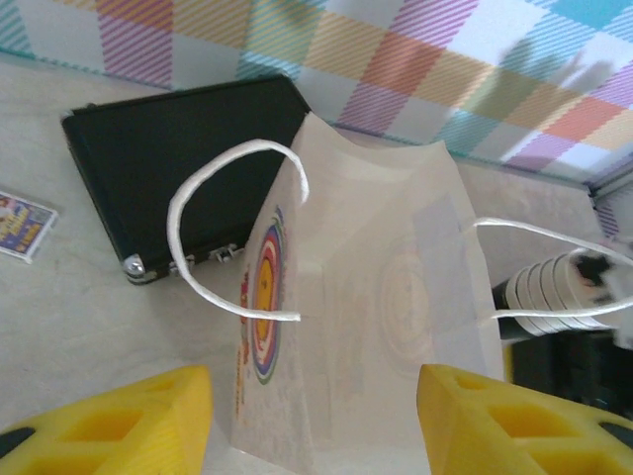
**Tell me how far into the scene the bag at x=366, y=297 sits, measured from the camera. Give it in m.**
0.383 m

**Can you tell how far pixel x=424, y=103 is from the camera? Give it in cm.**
61.2 cm

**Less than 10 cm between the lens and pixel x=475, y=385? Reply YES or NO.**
YES

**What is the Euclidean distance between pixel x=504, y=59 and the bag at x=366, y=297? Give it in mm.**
409 mm

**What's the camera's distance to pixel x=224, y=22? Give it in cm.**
48.4 cm

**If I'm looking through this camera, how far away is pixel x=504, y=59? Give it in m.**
0.540 m

